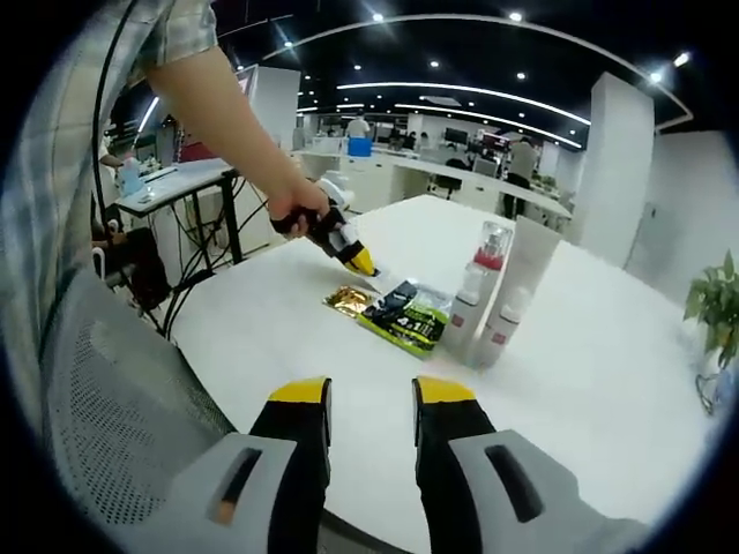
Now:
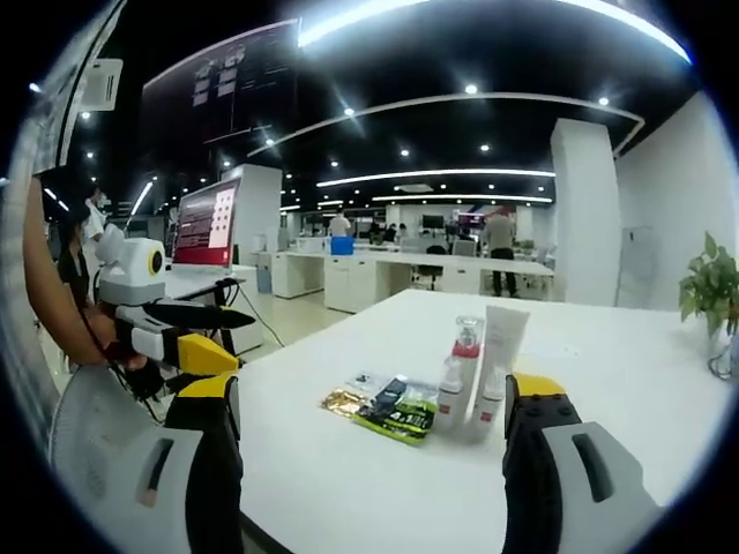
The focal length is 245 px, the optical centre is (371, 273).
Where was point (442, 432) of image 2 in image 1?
[450, 347]
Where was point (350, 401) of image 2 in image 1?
[357, 299]
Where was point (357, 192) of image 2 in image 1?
[379, 97]
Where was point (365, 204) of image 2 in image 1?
[387, 110]
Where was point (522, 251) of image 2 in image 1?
[542, 185]
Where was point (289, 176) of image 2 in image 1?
[308, 77]
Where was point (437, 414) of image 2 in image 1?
[447, 326]
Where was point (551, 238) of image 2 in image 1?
[573, 183]
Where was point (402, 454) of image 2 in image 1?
[405, 365]
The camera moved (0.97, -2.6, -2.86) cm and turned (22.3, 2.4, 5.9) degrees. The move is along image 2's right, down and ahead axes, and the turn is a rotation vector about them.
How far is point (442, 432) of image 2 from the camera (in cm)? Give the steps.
Match in image 1: (450, 347)
Lens distortion: too large to triangulate
Depth ≈ 28.3 cm
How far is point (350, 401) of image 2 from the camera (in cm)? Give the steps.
Match in image 1: (357, 299)
Lens distortion: too large to triangulate
Depth ≈ 37.2 cm
